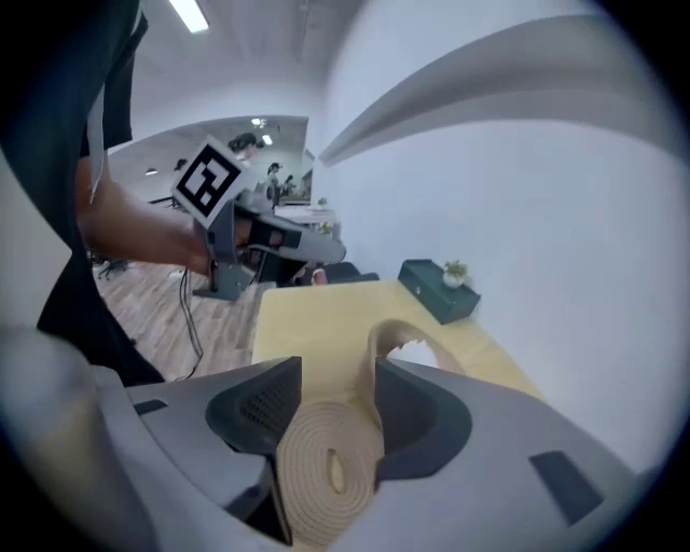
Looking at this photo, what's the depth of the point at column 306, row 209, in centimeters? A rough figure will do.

160

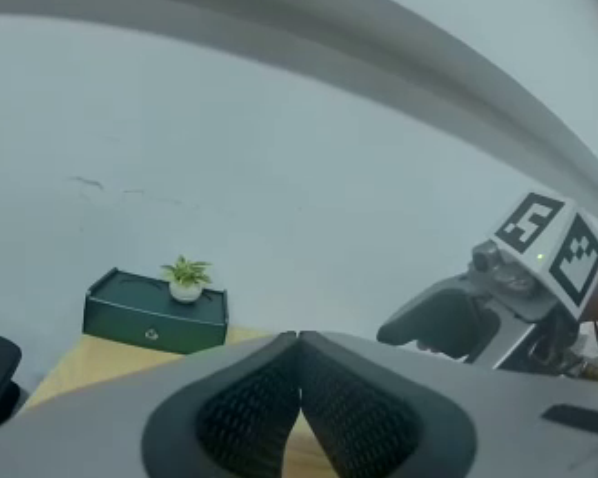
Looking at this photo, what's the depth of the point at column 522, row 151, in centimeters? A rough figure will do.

85

